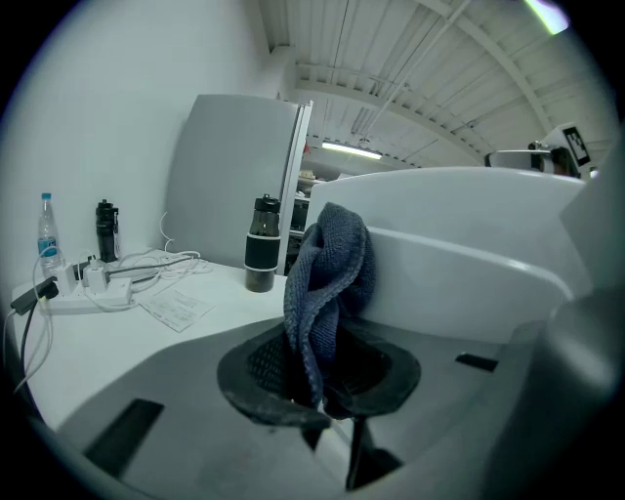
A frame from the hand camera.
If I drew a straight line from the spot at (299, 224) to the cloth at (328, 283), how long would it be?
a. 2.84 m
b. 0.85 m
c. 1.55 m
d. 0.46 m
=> a.
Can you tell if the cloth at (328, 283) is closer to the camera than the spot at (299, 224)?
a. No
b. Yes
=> b.
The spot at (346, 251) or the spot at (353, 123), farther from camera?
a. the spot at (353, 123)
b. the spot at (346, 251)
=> a.
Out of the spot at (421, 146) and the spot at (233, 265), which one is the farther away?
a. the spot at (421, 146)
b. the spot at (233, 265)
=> a.
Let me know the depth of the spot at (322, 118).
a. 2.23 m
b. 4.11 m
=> a.
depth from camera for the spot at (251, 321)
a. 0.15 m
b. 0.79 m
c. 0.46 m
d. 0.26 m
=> d.
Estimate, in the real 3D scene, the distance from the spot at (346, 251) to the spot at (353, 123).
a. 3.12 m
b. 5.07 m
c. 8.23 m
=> a.
